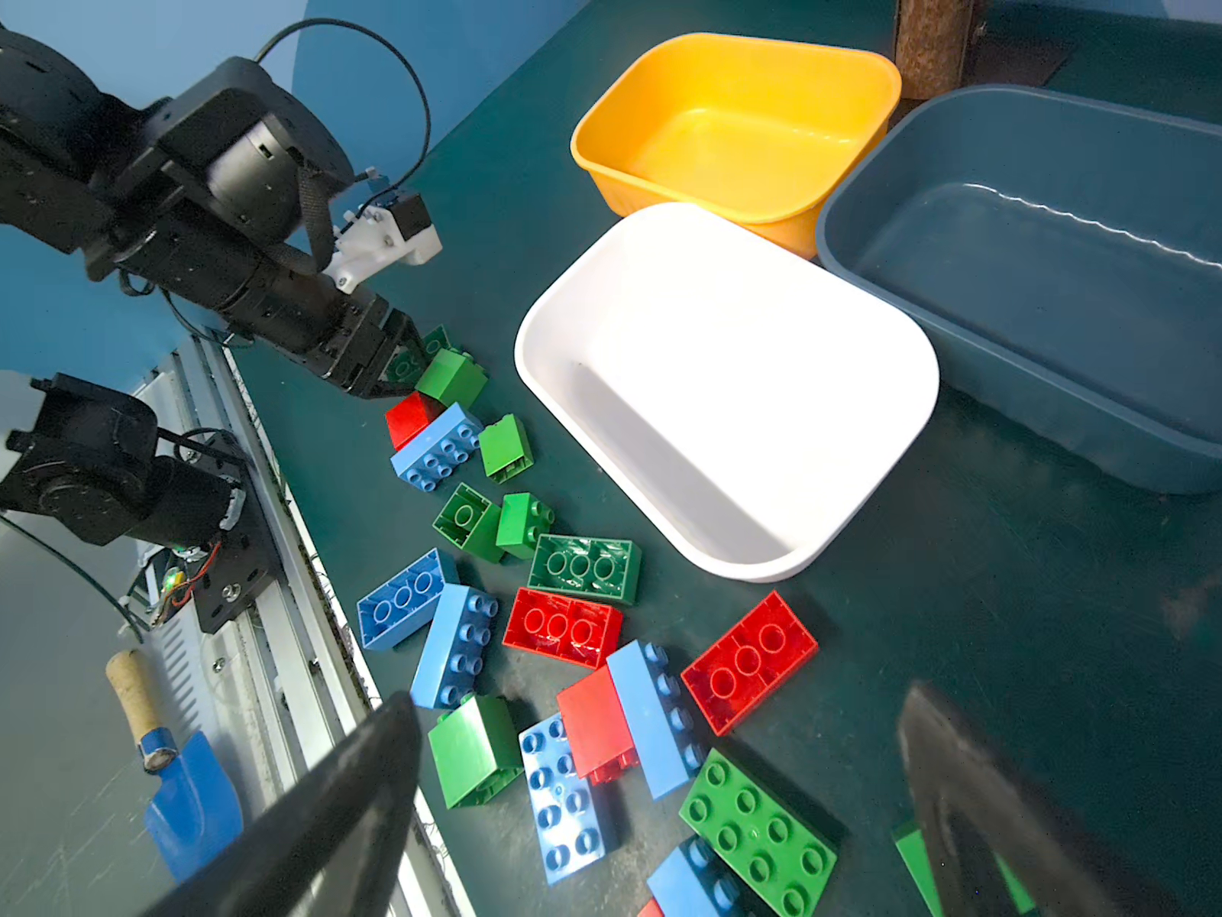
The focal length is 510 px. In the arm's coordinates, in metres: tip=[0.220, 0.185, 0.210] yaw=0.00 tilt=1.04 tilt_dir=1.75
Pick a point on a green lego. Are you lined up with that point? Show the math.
Green lego: pixel (775, 851)
Going straight down, the gripper lands at: (764, 737)
Offset right in the image ≈ 0.002 m
Offset up in the image ≈ -0.040 m
Image right, in the arm's axes = (cos(yaw), sin(yaw)) = (cos(0.00), sin(0.00)) = (1.000, 0.000)
Image up, in the arm's axes = (-sin(yaw), cos(yaw)) = (0.000, 1.000)
Move = offset right × image right + offset up × image up = 0.002 × (1.000, 0.000) + (-0.040) × (0.000, 1.000) = (0.002, -0.040) m
Target = tip + move = (0.220, 0.185) + (0.002, -0.040) = (0.222, 0.145) m
Length of the move = √(0.002² + (-0.040)²) = 0.040 m
Lined up (within 0.02 m)? 0.040 ≥ 0.02, so no
